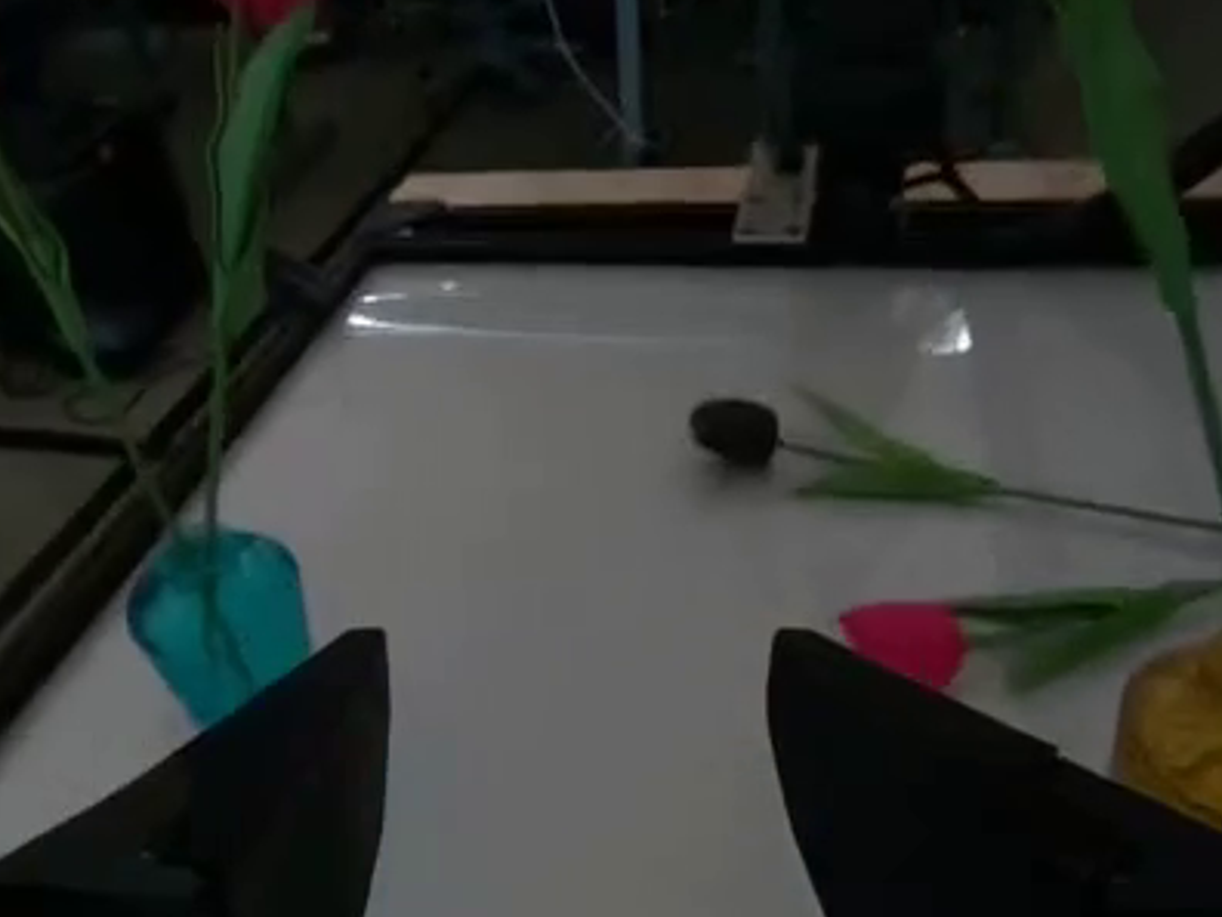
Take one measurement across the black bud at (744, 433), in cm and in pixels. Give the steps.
Physical span ≈ 4.4 cm
Opposite edges: (692, 433), (779, 433)
Span in pixels = 779 - 692 = 87 px
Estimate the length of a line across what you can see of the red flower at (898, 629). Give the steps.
Physical span ≈ 4.6 cm
Opposite edges: (855, 609), (964, 659)
Span in pixels = sqrt((964 - 855)^2 + (659 - 609)^2) = 120 px
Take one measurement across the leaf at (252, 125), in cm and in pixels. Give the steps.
Physical span ≈ 7.3 cm
Opposite edges: (219, 243), (282, 23)
Span in pixels = sqrt((282 - 219)^2 + (243 - 23)^2) = 229 px
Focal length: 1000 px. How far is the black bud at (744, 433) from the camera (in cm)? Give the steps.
Distance = focal length * physical span / span in pixels = 1000 * 4.4 / 87 = 50.6 cm
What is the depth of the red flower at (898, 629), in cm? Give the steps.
Distance = focal length * physical span / span in pixels = 1000 * 4.6 / 120 = 38.3 cm
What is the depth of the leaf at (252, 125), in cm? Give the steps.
Distance = focal length * physical span / span in pixels = 1000 * 7.3 / 229 = 31.9 cm
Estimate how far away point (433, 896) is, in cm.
37.3
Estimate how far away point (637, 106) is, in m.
2.946
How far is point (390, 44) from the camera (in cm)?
436.0
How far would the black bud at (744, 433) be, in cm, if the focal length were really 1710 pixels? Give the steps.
Distance = focal length * physical span / span in pixels = 1710 * 4.4 / 87 = 86.5 cm
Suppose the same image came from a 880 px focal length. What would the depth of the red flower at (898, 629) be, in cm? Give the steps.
Distance = focal length * physical span / span in pixels = 880 * 4.6 / 120 = 33.7 cm
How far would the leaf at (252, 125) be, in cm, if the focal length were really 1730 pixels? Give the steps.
Distance = focal length * physical span / span in pixels = 1730 * 7.3 / 229 = 55.1 cm
